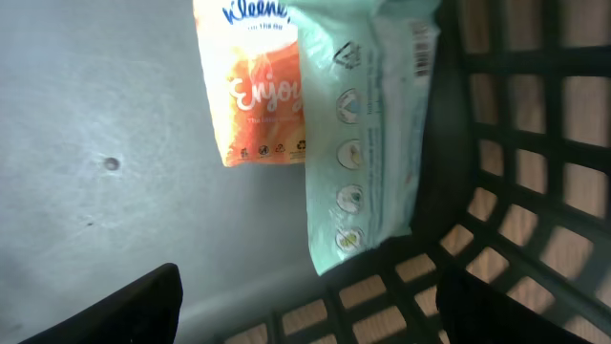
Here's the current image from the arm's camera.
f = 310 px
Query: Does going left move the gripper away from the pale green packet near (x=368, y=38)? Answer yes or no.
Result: Yes
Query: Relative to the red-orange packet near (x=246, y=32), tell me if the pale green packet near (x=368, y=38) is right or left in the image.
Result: right
